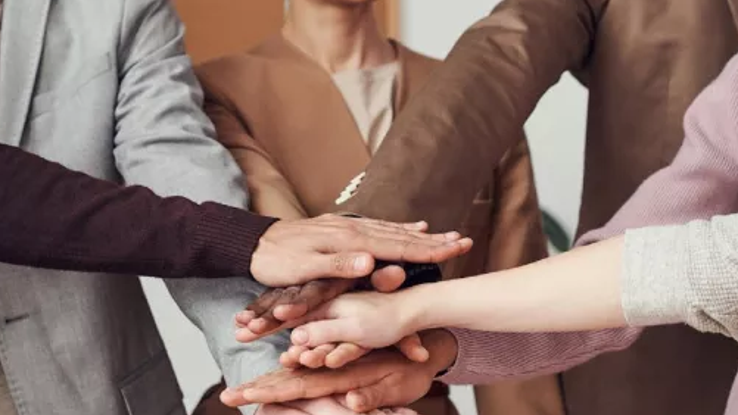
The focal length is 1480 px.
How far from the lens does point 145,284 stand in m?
3.22

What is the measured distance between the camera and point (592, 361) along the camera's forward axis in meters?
1.86

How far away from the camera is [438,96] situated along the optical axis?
1.69 metres

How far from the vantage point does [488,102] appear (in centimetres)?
170

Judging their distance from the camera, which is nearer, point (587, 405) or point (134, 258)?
point (134, 258)

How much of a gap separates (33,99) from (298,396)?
0.48m

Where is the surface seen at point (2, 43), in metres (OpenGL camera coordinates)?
(-0.40, 0.18, -1.64)

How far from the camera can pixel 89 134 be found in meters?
1.65

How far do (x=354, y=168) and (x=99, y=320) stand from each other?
38 centimetres

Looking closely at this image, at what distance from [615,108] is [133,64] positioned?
1.97 feet

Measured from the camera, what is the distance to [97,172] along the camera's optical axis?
5.47 ft

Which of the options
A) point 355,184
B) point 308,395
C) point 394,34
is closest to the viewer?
point 308,395

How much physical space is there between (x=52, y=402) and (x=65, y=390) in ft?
0.06

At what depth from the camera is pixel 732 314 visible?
1232 millimetres

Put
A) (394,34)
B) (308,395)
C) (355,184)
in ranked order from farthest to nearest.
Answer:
1. (394,34)
2. (355,184)
3. (308,395)

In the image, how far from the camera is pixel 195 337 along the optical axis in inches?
128

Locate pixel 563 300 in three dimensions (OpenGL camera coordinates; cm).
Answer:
(17, -8, -132)

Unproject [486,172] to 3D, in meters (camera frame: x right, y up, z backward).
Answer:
(0.14, 0.04, -1.70)

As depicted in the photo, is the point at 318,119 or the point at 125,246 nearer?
the point at 125,246

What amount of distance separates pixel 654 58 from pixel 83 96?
27.4 inches

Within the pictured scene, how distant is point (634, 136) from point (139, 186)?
645mm

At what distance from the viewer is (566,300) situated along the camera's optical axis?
1321mm

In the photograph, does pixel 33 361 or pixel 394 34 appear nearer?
pixel 33 361
